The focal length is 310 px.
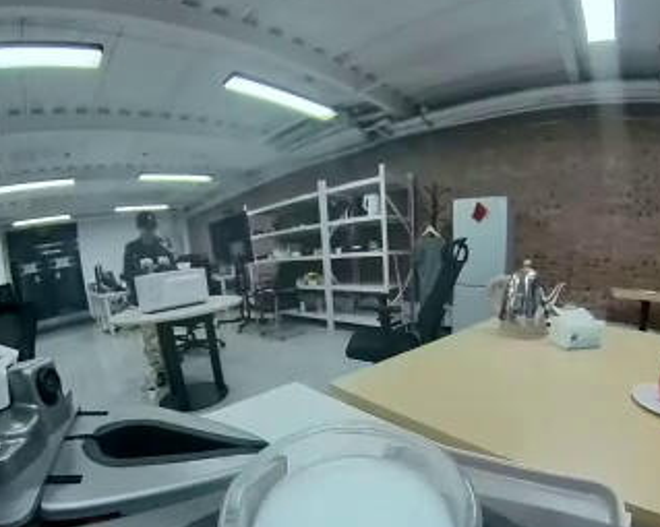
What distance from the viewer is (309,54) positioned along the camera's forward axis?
8.720 feet

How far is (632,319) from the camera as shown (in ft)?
7.192

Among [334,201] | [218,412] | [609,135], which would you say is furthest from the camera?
[334,201]

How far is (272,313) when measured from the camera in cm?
457.9

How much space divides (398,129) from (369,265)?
1781mm

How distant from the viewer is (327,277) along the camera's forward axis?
413.2cm

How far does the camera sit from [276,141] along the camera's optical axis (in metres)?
4.547

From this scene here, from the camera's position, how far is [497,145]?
3182 millimetres

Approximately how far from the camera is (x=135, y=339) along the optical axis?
442.5cm

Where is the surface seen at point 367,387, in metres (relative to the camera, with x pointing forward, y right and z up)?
(0.574, 0.072, -0.241)

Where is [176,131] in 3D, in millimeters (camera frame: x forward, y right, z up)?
(3798, -1905, 1719)

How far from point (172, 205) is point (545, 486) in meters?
6.891

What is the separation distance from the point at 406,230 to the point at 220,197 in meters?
3.847

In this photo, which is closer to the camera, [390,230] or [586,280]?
[586,280]

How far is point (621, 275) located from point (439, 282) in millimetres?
2124

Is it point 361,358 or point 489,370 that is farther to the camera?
point 361,358

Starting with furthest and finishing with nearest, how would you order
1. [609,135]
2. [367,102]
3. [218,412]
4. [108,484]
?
[367,102]
[609,135]
[218,412]
[108,484]

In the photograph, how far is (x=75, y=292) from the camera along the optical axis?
600.0cm

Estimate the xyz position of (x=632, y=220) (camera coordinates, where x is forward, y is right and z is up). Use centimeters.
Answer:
(223.2, 275.9, 57.6)

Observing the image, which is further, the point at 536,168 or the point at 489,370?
the point at 536,168

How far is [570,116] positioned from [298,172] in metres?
4.065

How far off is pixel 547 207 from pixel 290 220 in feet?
11.676

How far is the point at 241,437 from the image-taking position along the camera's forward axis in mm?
145
